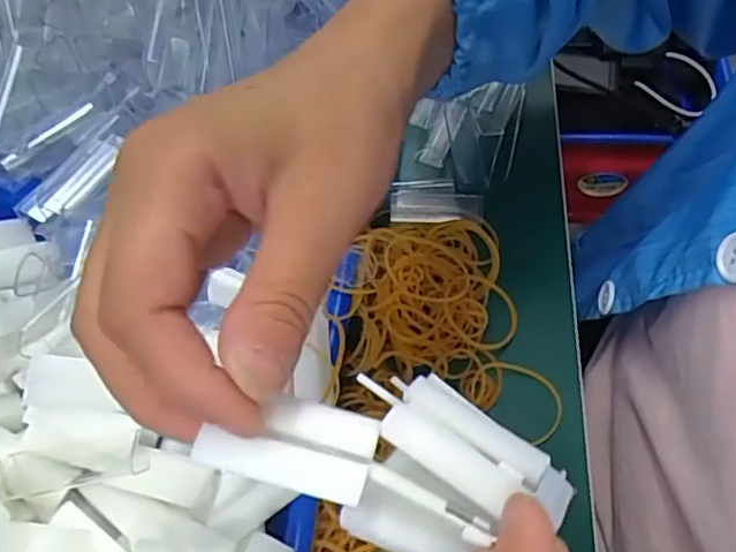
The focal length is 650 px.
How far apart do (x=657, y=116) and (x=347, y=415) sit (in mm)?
670

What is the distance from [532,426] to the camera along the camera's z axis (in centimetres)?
31.9

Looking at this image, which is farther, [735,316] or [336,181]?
[735,316]

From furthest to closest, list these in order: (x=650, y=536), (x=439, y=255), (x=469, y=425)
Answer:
(x=439, y=255) > (x=650, y=536) > (x=469, y=425)

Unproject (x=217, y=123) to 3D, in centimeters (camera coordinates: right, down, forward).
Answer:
(-3.8, -4.0, 17.4)

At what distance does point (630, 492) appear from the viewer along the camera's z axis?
1.058 ft

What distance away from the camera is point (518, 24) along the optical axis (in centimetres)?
24.9

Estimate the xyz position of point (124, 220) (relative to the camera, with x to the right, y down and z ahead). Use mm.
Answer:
(-56, -13, 159)

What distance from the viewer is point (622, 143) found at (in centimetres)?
71.1

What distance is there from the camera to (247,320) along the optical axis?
0.165 metres

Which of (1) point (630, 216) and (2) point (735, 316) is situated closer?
(2) point (735, 316)

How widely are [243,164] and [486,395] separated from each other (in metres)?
0.203

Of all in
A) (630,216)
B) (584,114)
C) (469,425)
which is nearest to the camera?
(469,425)

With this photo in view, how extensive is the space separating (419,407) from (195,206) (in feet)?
0.267

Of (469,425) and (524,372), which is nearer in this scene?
(469,425)

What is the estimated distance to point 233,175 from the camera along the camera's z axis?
17.4 cm

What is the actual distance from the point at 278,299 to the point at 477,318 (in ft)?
0.633

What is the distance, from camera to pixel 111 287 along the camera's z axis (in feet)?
0.512

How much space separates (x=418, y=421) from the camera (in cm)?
18.1

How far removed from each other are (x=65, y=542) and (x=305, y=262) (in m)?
0.184

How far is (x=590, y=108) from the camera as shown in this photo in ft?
2.286

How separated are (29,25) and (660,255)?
344 millimetres

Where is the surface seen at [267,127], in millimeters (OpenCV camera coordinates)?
(-26, -39, 175)
